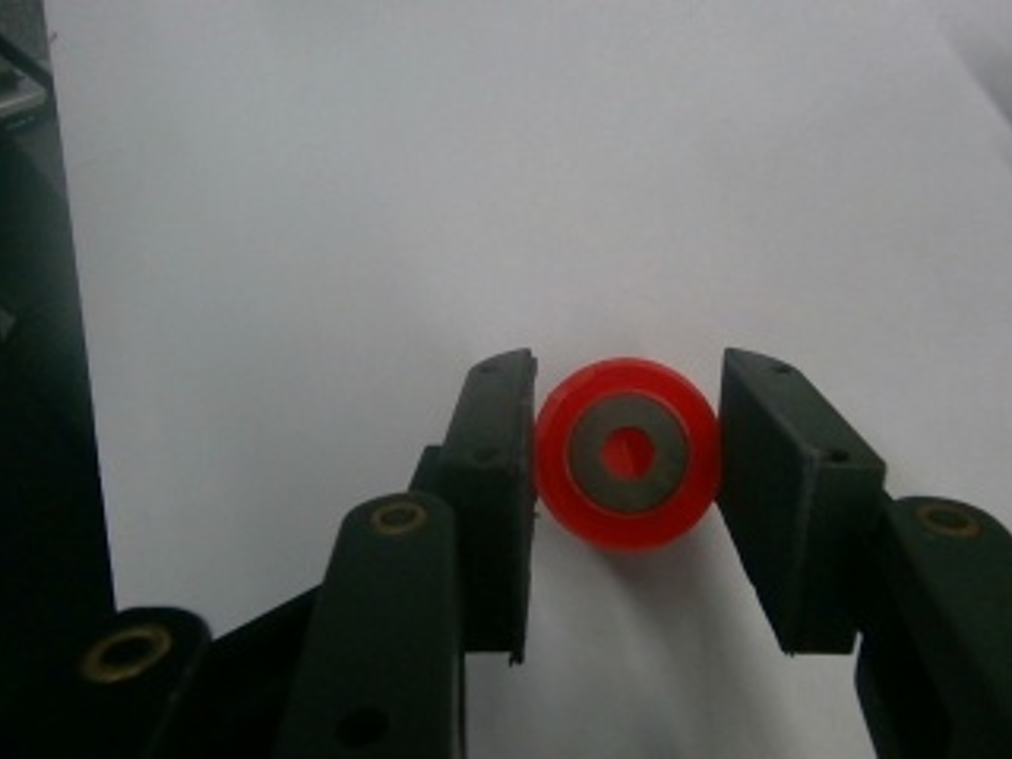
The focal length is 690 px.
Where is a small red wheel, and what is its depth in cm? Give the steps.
Position in the image: (627, 431)
Endpoints: (622, 358), (633, 548)
Size in the image = √((633 - 622)² + (548 - 358)²) = 190 px
True size ≈ 2.4 cm
Depth = focal length × true size / size in the image = 690 × 2.4 / 190 = 8.7 cm
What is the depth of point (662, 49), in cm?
15.9
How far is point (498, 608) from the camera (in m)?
0.07
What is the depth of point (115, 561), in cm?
12.8
